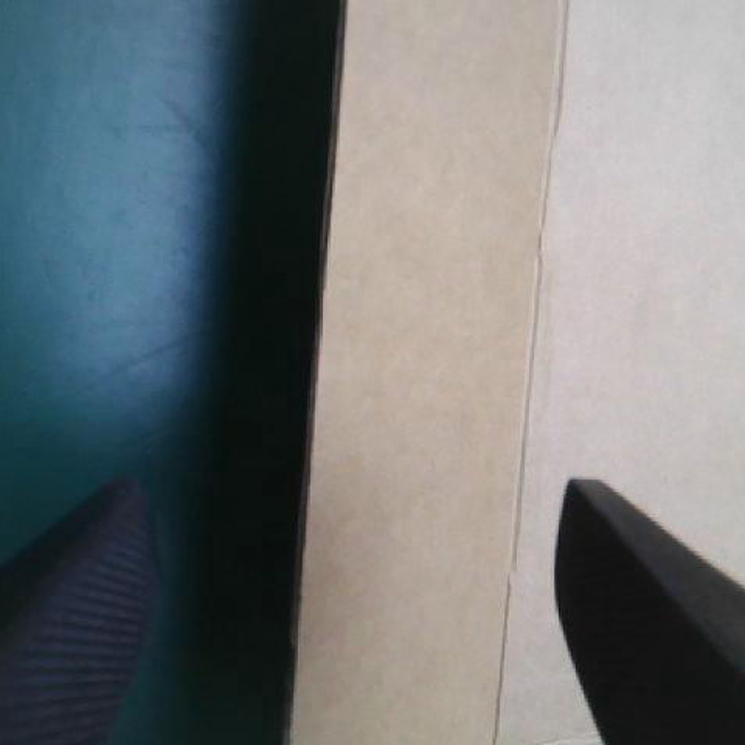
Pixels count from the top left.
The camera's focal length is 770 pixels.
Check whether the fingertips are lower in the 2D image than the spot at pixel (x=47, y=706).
No.
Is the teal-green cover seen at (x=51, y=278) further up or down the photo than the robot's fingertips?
The teal-green cover seen at (x=51, y=278) is further up in the photo.
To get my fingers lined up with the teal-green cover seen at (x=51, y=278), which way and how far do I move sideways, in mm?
Something like 72 mm left.
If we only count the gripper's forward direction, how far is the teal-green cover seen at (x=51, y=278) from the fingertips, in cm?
7.4 cm along the approach axis.
